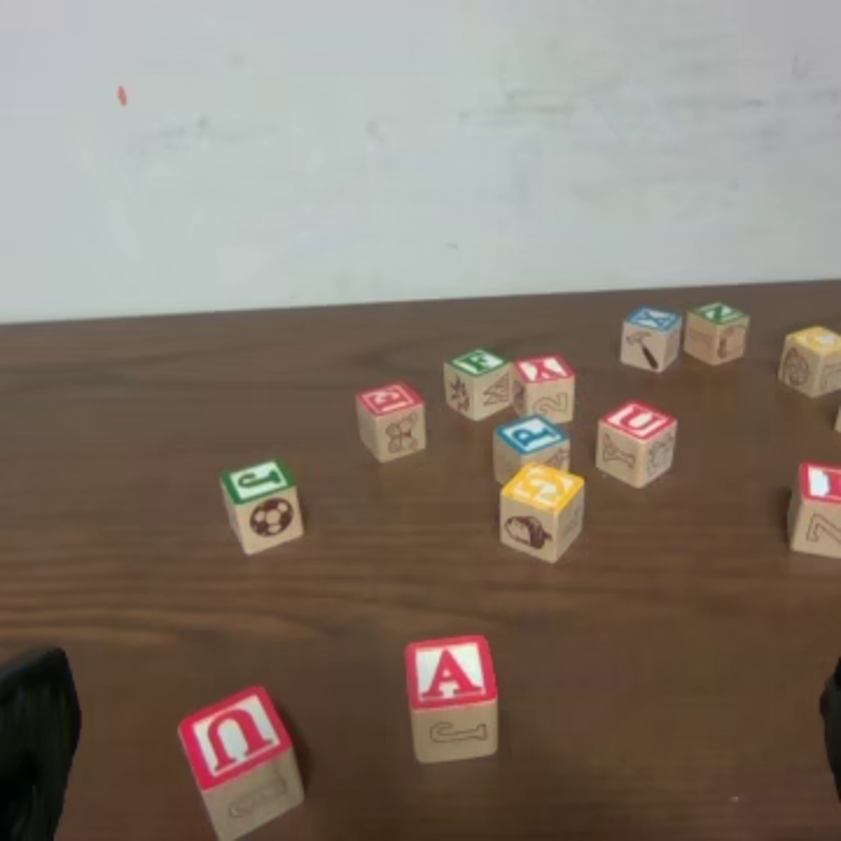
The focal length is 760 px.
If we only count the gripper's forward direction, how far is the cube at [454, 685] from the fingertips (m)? 0.123m
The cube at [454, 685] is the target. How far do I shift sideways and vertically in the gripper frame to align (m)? 0.004m to the right; 0.123m down
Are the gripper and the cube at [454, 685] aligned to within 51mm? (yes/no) No
